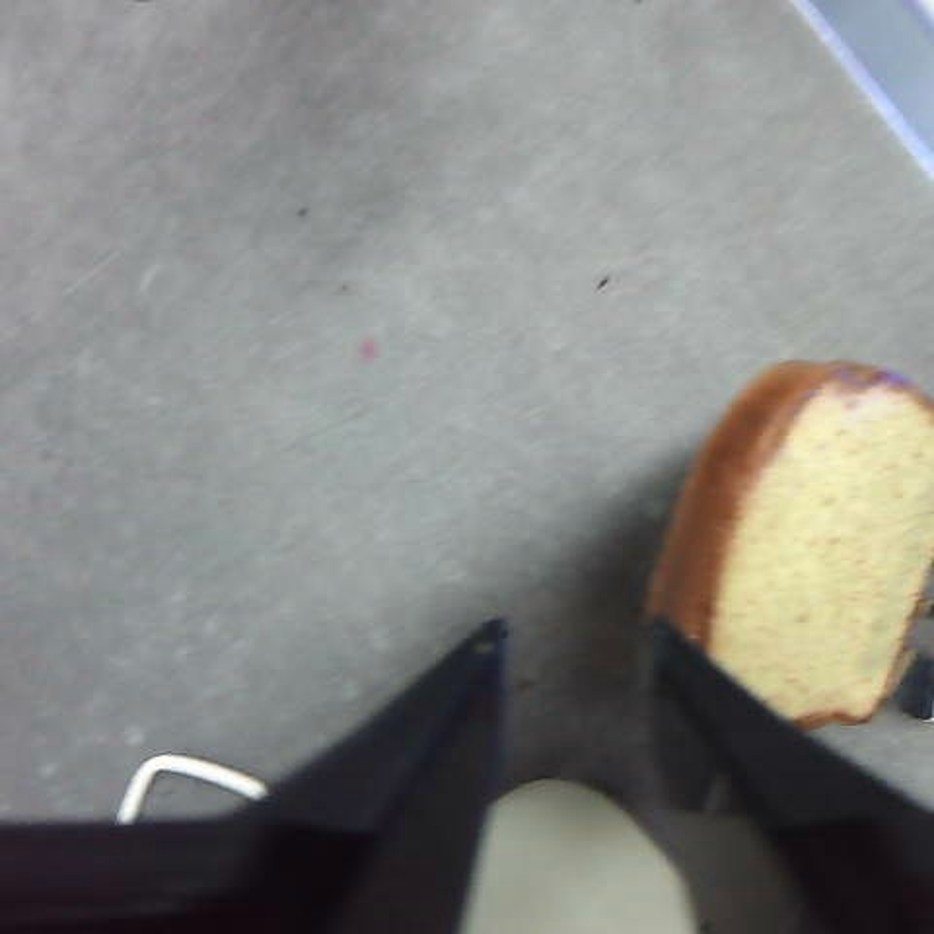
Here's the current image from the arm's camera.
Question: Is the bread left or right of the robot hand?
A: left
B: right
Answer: B

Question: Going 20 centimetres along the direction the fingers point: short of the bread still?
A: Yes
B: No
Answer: B

